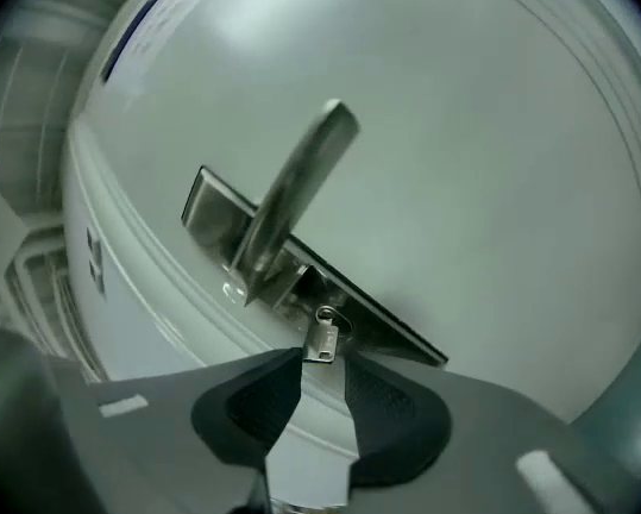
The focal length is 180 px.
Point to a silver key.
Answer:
[322,340]

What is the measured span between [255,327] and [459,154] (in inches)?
10.22

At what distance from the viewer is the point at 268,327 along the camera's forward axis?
0.19 meters

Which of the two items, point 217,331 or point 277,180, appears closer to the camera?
point 277,180

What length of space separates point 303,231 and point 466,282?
0.15 metres

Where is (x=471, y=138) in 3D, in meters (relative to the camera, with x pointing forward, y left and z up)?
(0.099, -0.116, 0.093)

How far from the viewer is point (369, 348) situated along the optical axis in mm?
156

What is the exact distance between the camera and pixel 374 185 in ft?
0.42

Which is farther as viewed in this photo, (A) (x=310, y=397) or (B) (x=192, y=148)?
(A) (x=310, y=397)

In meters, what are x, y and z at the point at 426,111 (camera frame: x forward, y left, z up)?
(0.103, -0.079, 0.112)

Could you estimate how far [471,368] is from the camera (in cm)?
14.6

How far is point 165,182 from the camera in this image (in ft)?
0.58

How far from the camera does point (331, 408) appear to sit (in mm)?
198

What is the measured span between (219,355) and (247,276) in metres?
0.19

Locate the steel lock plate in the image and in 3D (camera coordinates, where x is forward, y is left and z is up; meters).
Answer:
(365, 308), at (0.145, -0.038, -0.044)

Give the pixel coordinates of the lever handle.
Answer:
[290, 187]

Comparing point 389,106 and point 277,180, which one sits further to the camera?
point 389,106

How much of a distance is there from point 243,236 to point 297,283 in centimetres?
6.4

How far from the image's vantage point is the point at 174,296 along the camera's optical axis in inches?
8.13

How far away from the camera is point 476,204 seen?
0.367ft
